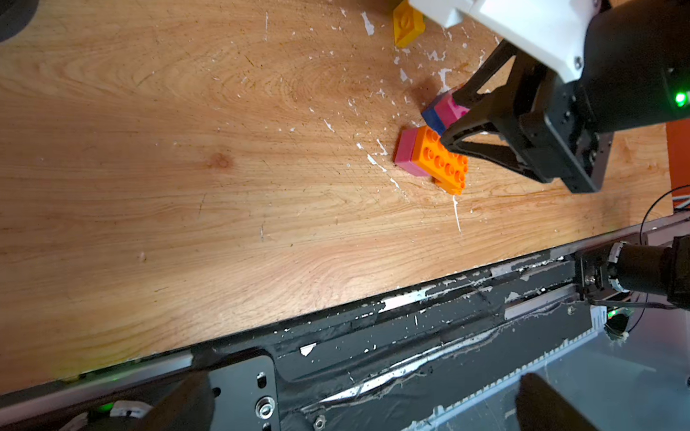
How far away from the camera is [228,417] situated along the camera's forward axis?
0.241 m

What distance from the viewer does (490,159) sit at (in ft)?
0.771

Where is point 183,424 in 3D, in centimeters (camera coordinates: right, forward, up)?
(-4.3, 9.0, -5.3)

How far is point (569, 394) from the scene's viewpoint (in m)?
0.415

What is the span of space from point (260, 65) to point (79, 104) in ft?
0.393

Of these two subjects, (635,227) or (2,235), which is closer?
(2,235)

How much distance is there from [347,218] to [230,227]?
0.318 feet

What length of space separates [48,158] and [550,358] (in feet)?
1.716

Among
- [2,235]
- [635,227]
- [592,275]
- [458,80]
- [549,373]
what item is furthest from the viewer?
[635,227]

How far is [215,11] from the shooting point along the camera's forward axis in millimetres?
243

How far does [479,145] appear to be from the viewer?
0.782 feet

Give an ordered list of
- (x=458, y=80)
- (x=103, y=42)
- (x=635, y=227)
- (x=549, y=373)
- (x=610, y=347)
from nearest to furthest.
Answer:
(x=103, y=42) → (x=458, y=80) → (x=549, y=373) → (x=610, y=347) → (x=635, y=227)

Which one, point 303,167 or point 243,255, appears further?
point 303,167

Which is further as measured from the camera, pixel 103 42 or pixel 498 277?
pixel 498 277

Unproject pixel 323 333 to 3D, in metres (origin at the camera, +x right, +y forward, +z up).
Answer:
(-0.017, 0.272, -0.092)

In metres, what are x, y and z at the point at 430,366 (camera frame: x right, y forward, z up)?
(0.086, 0.318, -0.140)

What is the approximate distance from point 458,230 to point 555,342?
0.214 m

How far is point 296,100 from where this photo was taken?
0.879ft

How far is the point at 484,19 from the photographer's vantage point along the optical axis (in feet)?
0.511

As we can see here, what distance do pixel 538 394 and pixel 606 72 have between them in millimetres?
162

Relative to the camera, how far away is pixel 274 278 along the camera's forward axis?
0.255 meters

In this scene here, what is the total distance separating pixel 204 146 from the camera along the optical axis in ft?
0.776

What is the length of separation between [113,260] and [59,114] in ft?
0.290
